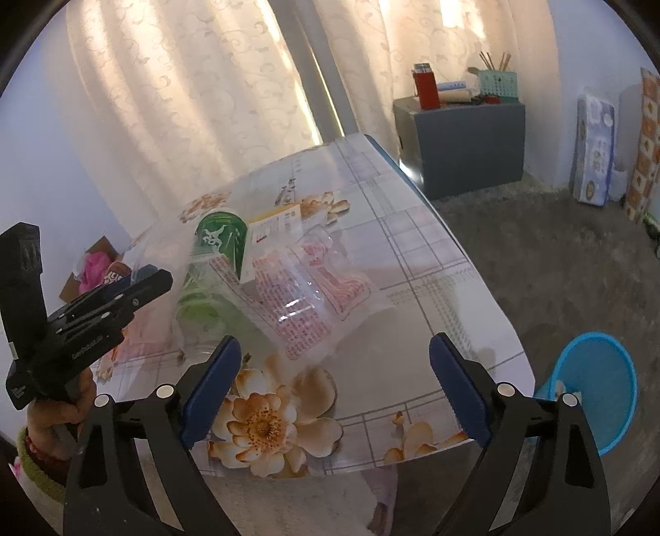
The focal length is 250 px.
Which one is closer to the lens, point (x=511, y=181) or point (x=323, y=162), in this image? Point (x=323, y=162)
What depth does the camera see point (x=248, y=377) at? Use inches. 7.8 inches
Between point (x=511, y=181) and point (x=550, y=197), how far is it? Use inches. 8.2 inches
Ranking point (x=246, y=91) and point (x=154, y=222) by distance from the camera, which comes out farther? Point (x=154, y=222)
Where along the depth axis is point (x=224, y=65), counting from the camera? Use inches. 27.1 inches
